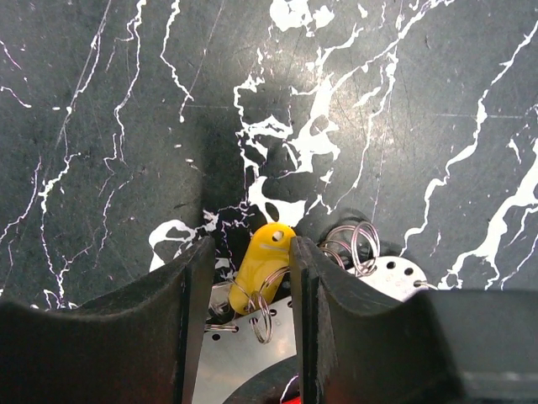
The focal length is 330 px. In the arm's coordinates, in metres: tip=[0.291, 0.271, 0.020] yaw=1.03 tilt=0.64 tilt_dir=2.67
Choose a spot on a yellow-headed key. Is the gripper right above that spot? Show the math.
Yellow-headed key: at (266, 266)
Spot straight below the gripper: (251, 242)
Gap right in the picture: about 0.007 m
Gap up in the picture: about -0.010 m
Picture right, in the arm's axes = (cos(yaw), sin(yaw)) = (cos(1.03), sin(1.03)) = (0.515, 0.857)
Picture up, in the arm's axes = (-sin(yaw), cos(yaw)) = (-0.857, 0.515)
Move = gap right * picture right + gap up * picture up = 0.007 * (0.515, 0.857) + (-0.010) * (-0.857, 0.515) = (0.012, 0.001) m
New position = tip + move = (0.291, 0.271) + (0.012, 0.001) = (0.303, 0.272) m
Distance to move = sqrt(0.012^2 + 0.001^2) = 0.012 m
Lined up (within 0.02 m)? 0.012 < 0.02, so yes
